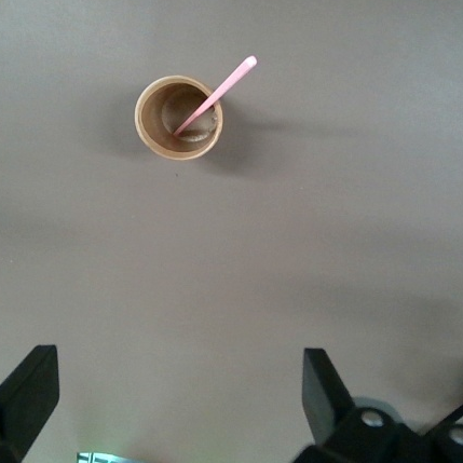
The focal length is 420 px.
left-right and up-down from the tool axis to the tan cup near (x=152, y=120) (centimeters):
5.1 to the left; 11.8 up
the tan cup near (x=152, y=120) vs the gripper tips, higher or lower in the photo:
higher
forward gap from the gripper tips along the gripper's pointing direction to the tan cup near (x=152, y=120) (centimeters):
30.5
